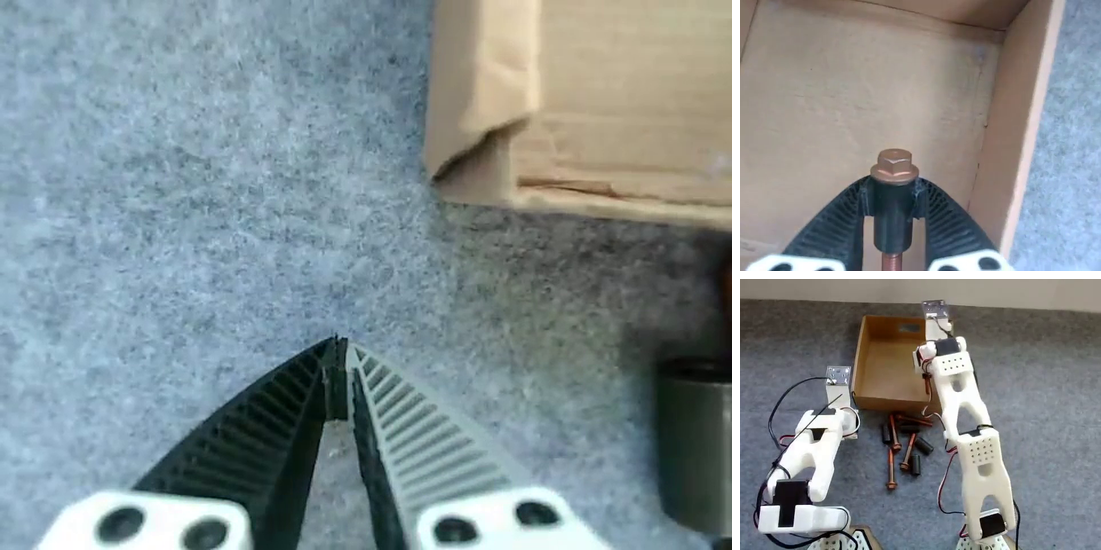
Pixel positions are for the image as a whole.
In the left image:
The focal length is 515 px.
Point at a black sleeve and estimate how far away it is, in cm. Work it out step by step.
Position in the image: (694, 447)
Edge pixels: (693, 356), (693, 528)
Size in the image = 528 − 356 = 172 px
True size ≈ 3.6 cm
Distance from the camera = focal length × true size ÷ size in the image = 515 × 3.6 ÷ 172 = 10.8 cm
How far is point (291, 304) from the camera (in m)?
0.119
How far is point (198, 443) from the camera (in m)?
0.088
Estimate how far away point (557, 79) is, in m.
0.111
